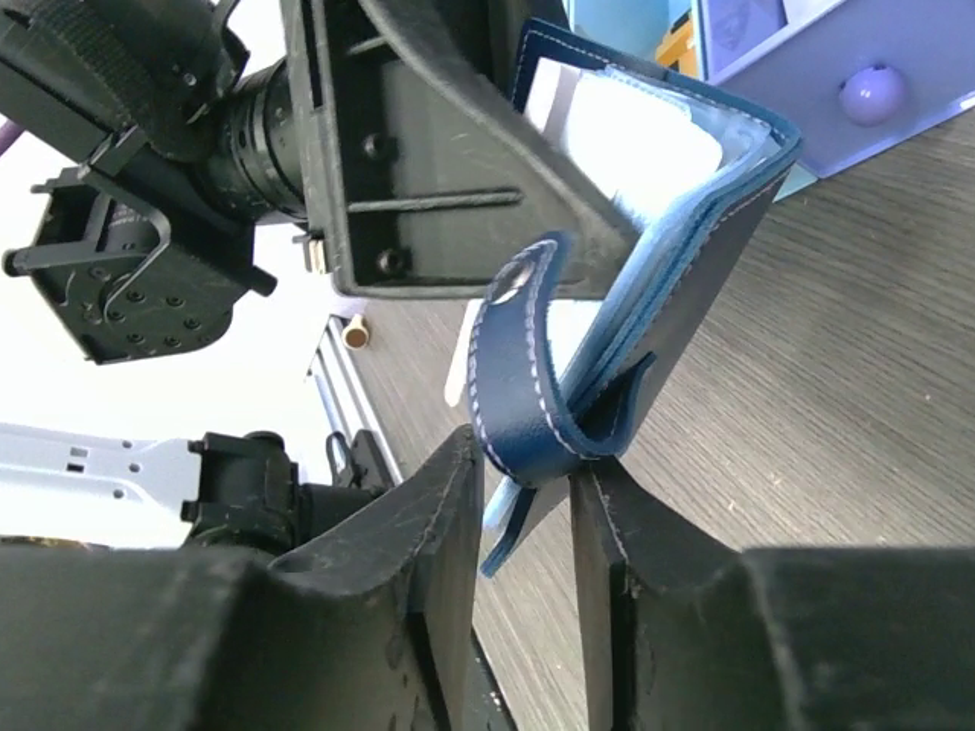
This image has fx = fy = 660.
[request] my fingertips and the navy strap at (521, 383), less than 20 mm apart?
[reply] No.
